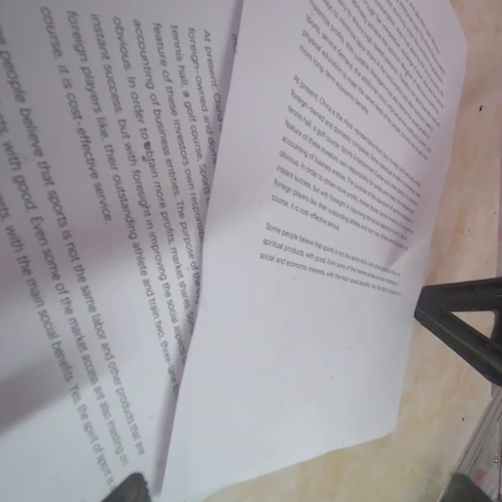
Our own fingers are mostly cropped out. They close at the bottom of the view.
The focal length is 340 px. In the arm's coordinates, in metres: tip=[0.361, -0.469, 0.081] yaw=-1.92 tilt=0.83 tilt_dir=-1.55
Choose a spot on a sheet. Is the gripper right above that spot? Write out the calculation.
Sheet: at (20, 122)
Spot straight below the gripper: (174, 408)
Error right in the image ≈ -0.038 m
Error up in the image ≈ 0.094 m
Image right, in the arm's axes = (cos(yaw), sin(yaw)) = (cos(-1.92), sin(-1.92)) = (-0.342, -0.940)
Image up, in the arm's axes = (-sin(yaw), cos(yaw)) = (0.940, -0.342)
Move = error right × image right + error up × image up = -0.038 × (-0.342, -0.940) + 0.094 × (0.940, -0.342) = (0.101, 0.004) m
New position = tip + move = (0.361, -0.469) + (0.101, 0.004) = (0.462, -0.465) m
Length of the move = √(0.101² + 0.004²) = 0.101 m
Lined up (within 0.02 m)? 0.101 ≥ 0.02, so no
